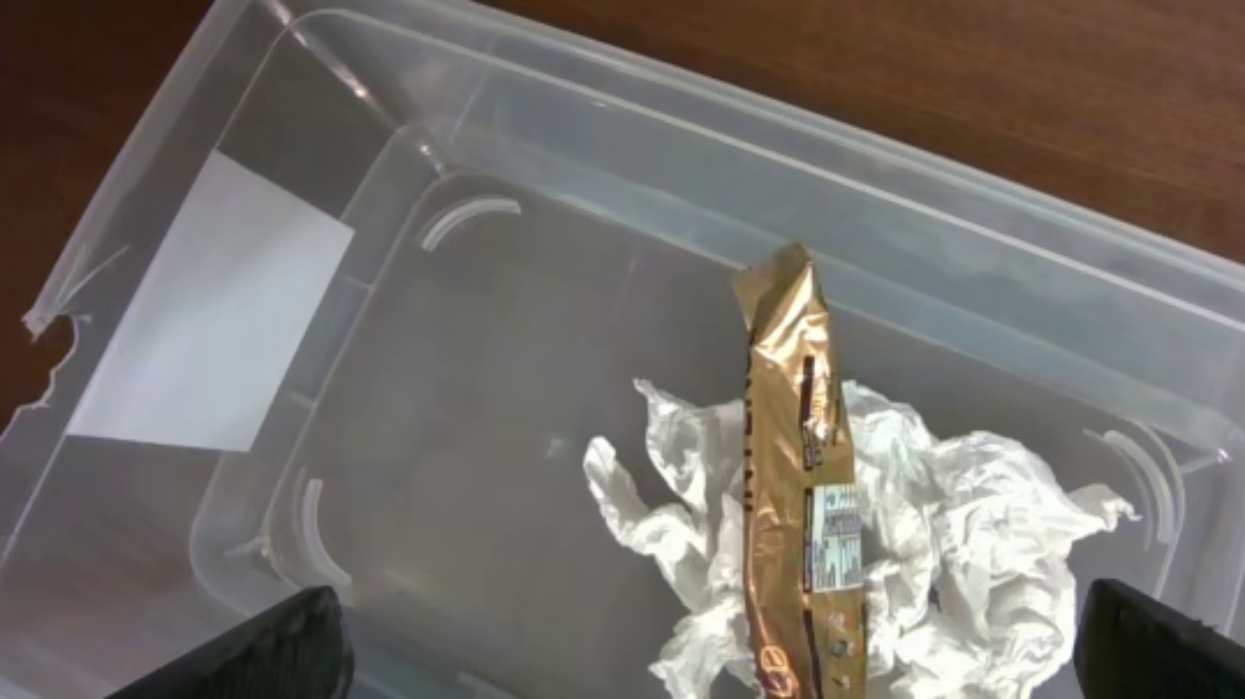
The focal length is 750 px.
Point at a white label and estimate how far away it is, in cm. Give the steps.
Location: (190, 371)
Opposite edges: (155, 444), (281, 191)
Size in pixels = √((281 − 155)² + (444 − 191)²) = 283 px
Physical size ≈ 8.1 cm
Depth = focal length × physical size / size in pixels = 750 × 8.1 / 283 = 21.5 cm
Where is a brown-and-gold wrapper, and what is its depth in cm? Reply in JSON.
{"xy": [801, 519], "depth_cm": 21.0}
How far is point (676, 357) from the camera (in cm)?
26.4
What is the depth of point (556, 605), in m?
0.25
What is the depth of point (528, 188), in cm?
27.9
